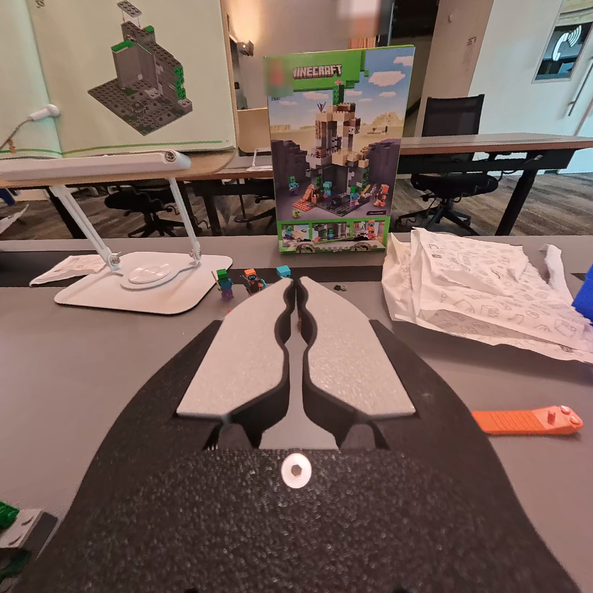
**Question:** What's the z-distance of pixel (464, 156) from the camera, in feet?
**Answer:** It's roughly 5.7 ft from the lens.

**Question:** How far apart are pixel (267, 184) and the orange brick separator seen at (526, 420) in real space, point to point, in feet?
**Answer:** Around 5.8 ft.

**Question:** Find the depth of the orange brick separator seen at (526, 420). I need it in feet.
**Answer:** I'd say 0.6 ft.

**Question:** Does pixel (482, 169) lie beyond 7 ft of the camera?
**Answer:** No

